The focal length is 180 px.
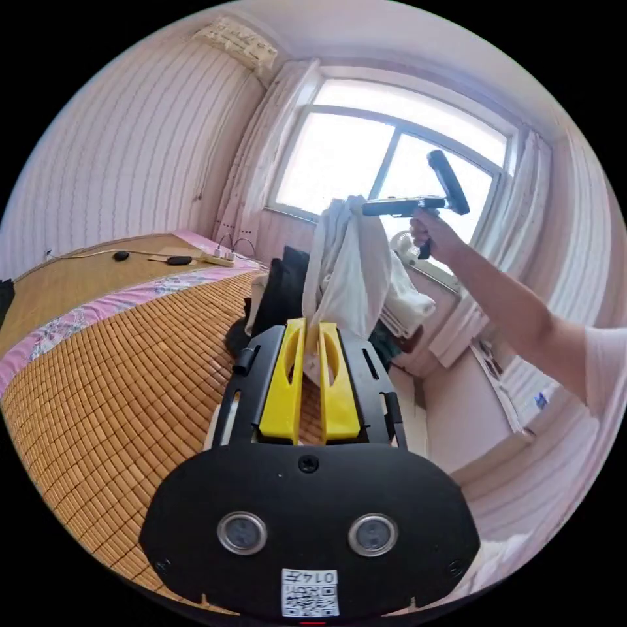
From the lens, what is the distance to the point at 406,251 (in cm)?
149.8

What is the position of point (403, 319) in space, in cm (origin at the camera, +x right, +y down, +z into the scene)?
(26.0, 0.2, 52.6)

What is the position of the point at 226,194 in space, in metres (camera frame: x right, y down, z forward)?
(-1.052, -1.422, 1.679)

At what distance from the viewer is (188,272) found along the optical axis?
0.917m

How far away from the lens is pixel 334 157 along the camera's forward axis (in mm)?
1489

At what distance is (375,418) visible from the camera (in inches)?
2.51

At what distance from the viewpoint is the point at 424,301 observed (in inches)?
21.24

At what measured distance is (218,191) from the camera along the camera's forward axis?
5.416ft

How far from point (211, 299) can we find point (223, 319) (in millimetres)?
161

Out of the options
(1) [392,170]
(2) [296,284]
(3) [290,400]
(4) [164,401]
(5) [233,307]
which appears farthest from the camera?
(1) [392,170]

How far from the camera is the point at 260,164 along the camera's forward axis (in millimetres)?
1466

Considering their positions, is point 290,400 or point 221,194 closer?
point 290,400

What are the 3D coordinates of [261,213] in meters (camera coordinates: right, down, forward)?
(-0.631, -1.171, 1.796)

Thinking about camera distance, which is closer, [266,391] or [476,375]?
[266,391]

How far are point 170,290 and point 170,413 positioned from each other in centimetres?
64.6

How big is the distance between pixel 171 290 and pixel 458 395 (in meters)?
2.048

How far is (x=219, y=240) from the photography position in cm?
187.4

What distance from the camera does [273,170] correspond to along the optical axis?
1630 millimetres

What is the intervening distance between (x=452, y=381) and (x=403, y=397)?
47.9 cm

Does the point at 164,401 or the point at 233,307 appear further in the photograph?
the point at 233,307

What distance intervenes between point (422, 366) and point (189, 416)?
6.810ft

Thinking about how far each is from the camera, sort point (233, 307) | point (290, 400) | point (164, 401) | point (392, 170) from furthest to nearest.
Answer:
point (392, 170) → point (233, 307) → point (164, 401) → point (290, 400)

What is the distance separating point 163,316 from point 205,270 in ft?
1.730
